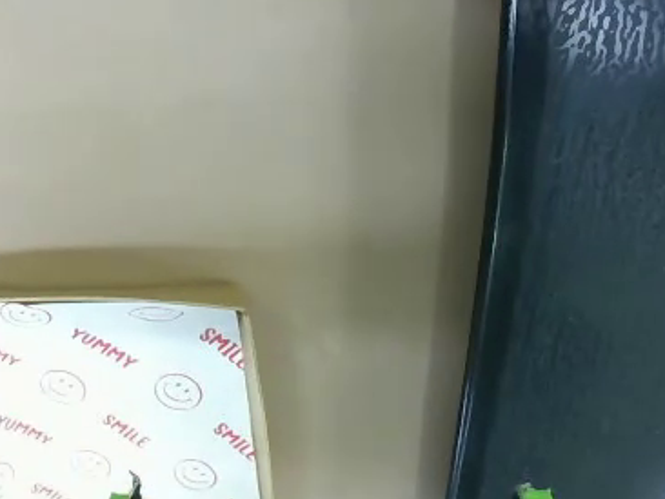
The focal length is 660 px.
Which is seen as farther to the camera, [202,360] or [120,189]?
[202,360]

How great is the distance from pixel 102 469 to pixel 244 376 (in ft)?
0.273

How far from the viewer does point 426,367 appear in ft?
0.741

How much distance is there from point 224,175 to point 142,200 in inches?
1.09

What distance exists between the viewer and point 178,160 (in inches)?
7.68

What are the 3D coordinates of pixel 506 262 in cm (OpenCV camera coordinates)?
(5.2, 0.3, 19.5)

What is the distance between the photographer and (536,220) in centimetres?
19.3

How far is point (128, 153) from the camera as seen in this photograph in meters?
0.194

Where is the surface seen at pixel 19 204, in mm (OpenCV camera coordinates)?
(-103, -17, 202)

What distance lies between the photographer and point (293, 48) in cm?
17.9

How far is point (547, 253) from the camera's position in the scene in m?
0.199

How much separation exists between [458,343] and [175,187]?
0.352 feet

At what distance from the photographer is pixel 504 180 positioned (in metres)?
0.175

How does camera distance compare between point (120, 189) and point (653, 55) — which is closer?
point (653, 55)

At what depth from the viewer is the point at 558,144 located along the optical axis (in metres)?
0.183

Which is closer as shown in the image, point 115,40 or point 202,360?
point 115,40

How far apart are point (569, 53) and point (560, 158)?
31mm
